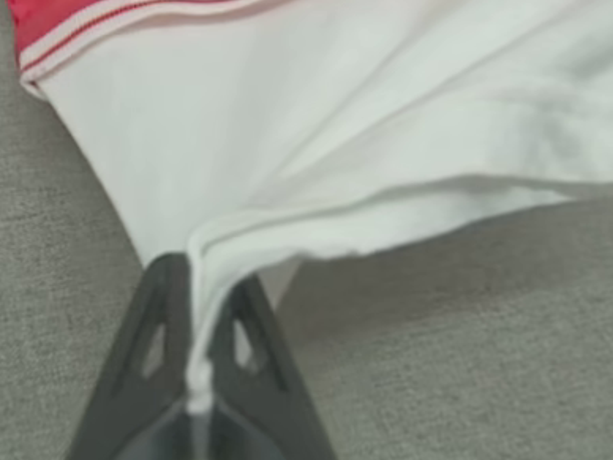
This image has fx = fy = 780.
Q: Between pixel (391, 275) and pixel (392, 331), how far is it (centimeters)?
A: 1.4 centimeters
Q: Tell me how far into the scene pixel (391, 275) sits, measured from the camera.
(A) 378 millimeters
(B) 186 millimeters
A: (B)
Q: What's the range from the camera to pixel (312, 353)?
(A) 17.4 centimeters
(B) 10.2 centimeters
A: (A)
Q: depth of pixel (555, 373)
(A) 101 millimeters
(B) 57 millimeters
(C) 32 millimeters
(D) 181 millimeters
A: (D)
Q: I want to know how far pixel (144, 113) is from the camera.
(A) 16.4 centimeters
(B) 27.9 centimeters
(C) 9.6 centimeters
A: (A)
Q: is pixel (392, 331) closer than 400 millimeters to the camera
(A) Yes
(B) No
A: (A)
